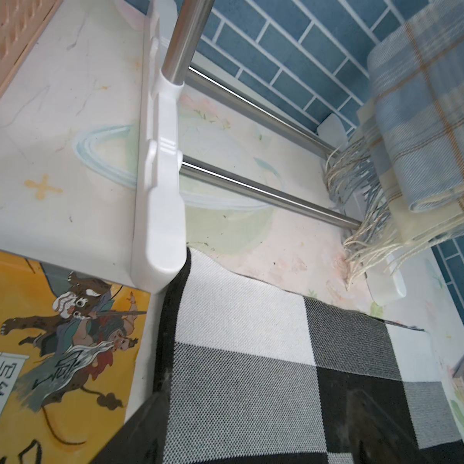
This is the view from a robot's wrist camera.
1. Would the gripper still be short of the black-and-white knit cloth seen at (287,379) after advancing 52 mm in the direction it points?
yes
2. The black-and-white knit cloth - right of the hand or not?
yes
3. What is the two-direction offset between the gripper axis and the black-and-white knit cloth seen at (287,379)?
right 29 mm / down 130 mm
